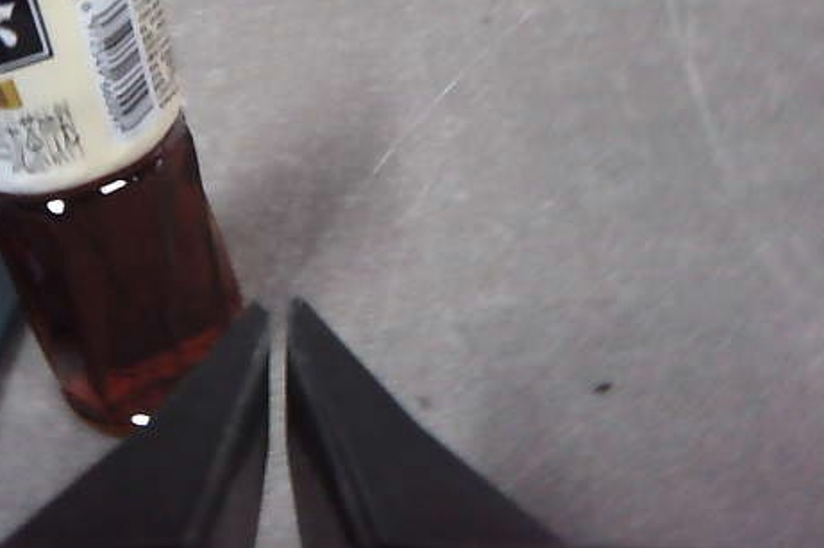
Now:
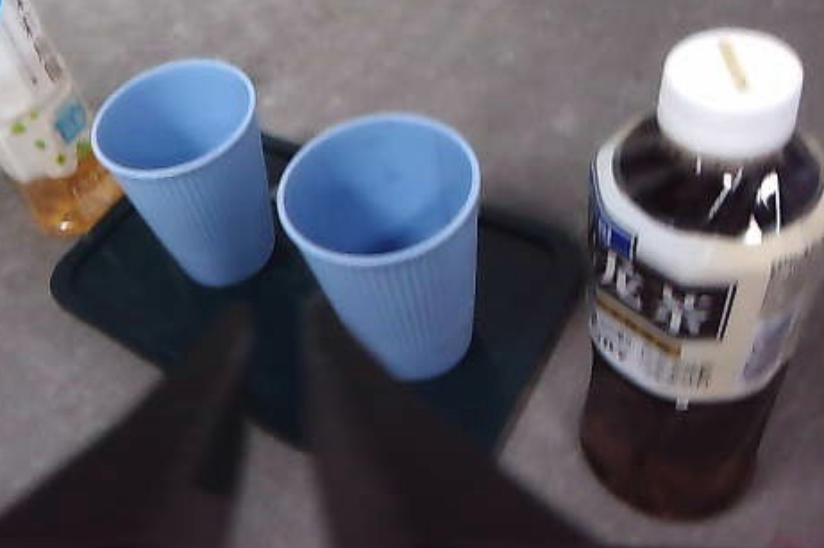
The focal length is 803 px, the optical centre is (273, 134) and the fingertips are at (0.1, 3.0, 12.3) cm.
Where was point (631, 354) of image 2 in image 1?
out of view
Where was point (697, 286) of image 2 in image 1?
out of view
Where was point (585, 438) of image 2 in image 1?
[64, 387]
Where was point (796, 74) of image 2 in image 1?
out of view
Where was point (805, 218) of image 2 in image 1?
out of view
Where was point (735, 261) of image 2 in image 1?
out of view
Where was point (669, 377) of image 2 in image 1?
[34, 154]
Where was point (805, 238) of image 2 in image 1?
out of view
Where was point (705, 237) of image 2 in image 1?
out of view
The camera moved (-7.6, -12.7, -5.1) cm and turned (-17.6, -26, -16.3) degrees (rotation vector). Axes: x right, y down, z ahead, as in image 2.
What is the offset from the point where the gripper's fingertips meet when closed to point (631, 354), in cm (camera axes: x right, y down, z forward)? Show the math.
Same point in image 1: out of view, so can't triangulate
Estimated depth ≈ 25.9 cm
Right of the camera = (x - centre x) × depth / focal length = (631 - 273) × 25.9 / 803 = 11.5 cm
Down from the camera = (y - centre y) × depth / focal length = (354 - 134) × 25.9 / 803 = 7.1 cm
From the fingertips = (right, down, depth) - fingertips = (11.5, 7.1, 25.9) - (0.1, 3.0, 12.3) = (11.4, 4.1, 13.6) cm
Between the fingers? no
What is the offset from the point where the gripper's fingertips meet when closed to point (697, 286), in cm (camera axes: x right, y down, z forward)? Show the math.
Same point in image 1: out of view, so can't triangulate
Estimated depth ≈ 21.9 cm
Right of the camera = (x - centre x) × depth / focal length = (697 - 273) × 21.9 / 803 = 11.6 cm
Down from the camera = (y - centre y) × depth / focal length = (286 - 134) × 21.9 / 803 = 4.1 cm
From the fingertips = (right, down, depth) - fingertips = (11.6, 4.1, 21.9) - (0.1, 3.0, 12.3) = (11.5, 1.1, 9.6) cm
Between the fingers? no
